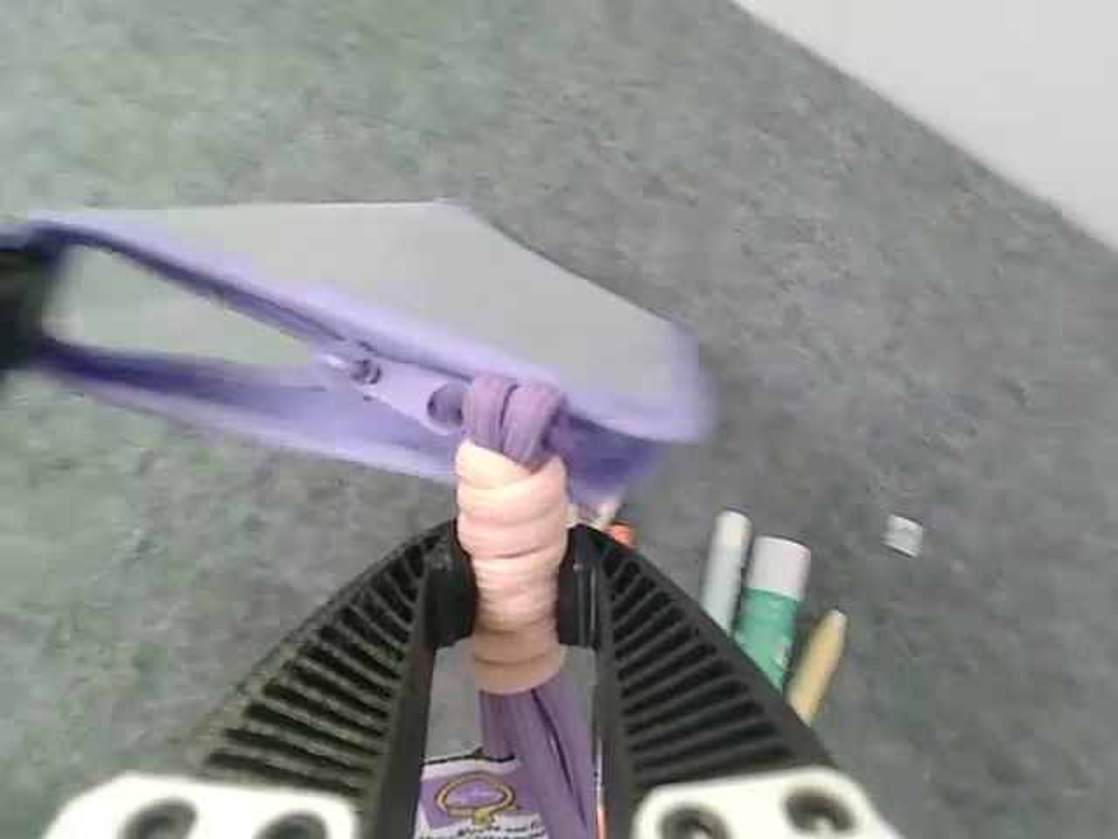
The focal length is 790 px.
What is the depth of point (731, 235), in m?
0.366
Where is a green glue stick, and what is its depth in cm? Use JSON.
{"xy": [778, 567], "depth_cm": 31.2}
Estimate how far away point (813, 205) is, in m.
0.374
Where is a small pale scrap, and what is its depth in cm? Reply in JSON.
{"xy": [902, 532], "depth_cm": 33.3}
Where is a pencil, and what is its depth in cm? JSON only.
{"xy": [825, 647], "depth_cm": 31.5}
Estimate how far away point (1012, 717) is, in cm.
31.5
